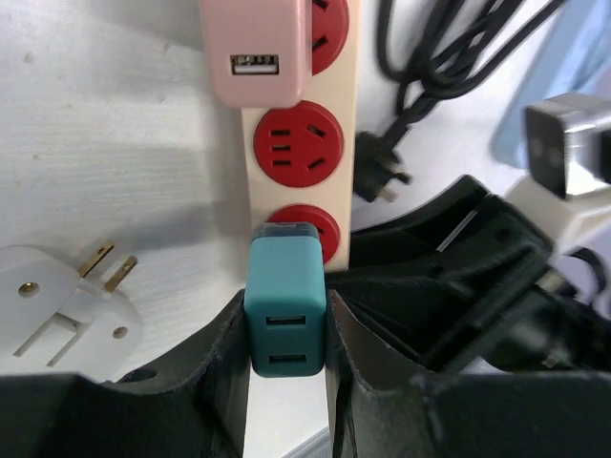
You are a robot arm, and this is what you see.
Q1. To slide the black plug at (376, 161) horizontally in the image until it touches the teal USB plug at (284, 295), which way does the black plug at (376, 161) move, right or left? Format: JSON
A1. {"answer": "left"}

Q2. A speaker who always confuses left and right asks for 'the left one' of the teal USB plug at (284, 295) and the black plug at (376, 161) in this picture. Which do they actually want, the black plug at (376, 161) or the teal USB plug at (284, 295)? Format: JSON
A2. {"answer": "the black plug"}

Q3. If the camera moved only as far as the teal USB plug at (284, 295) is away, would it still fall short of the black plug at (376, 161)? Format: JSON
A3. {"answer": "yes"}

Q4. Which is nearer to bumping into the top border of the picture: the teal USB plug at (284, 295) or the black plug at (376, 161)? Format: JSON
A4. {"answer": "the black plug"}

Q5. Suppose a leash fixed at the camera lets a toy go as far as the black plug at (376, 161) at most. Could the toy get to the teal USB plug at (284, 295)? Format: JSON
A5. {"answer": "yes"}

